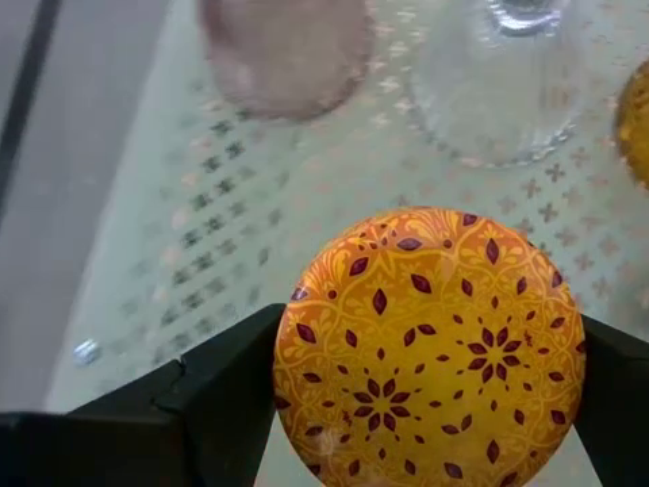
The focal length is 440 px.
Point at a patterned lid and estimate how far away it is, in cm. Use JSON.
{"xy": [431, 359], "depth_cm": 7.8}
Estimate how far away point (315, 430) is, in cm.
8.0
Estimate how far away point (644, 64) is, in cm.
17.1
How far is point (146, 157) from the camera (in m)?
0.186
